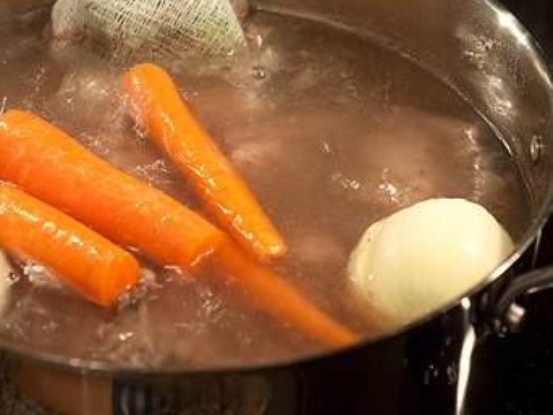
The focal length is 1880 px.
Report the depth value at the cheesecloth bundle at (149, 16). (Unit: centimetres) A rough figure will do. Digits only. 101
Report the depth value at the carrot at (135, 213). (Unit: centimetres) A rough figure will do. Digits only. 89
